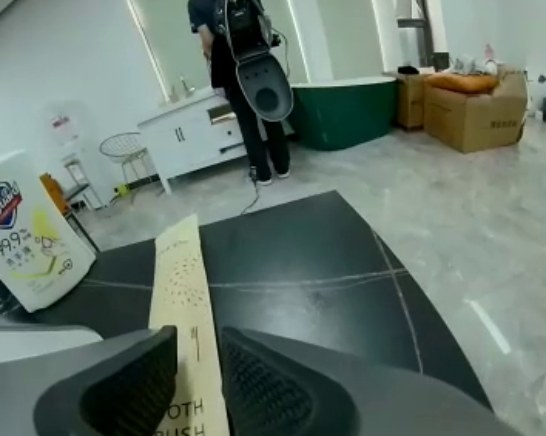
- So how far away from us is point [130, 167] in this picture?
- about 241.4 centimetres
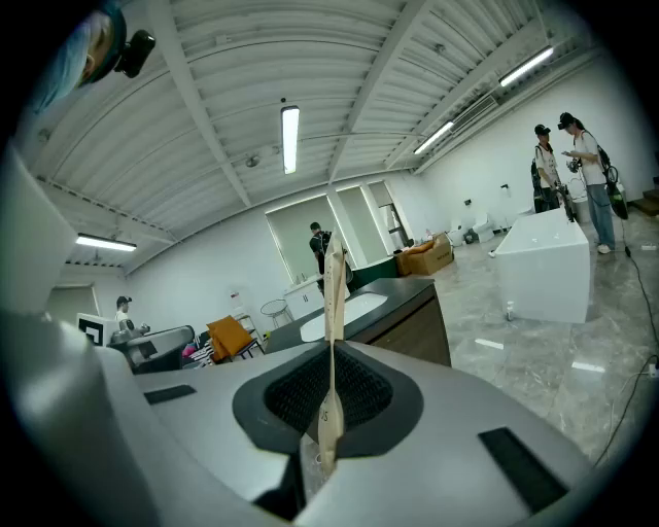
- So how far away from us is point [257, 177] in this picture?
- about 254.2 centimetres
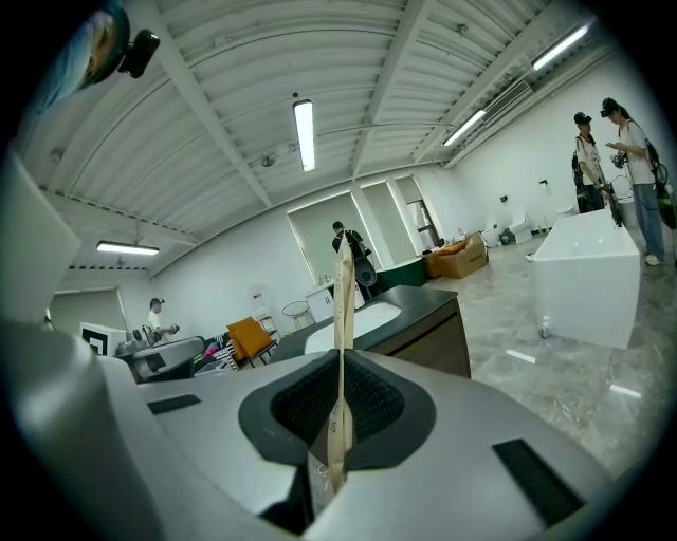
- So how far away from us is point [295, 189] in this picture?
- about 314.0 centimetres
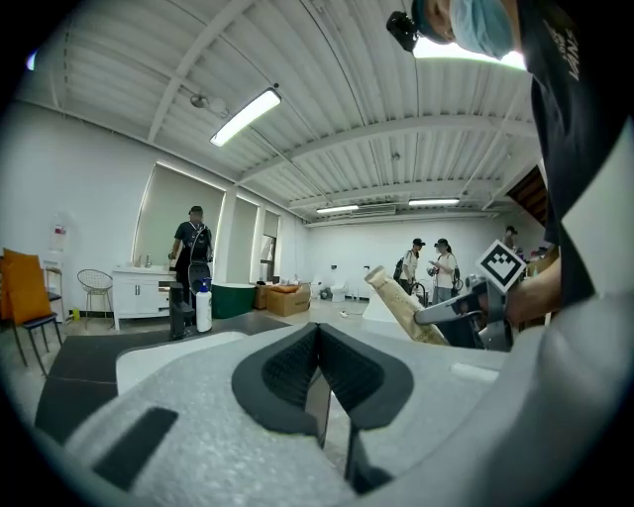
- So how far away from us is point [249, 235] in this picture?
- about 369.6 centimetres
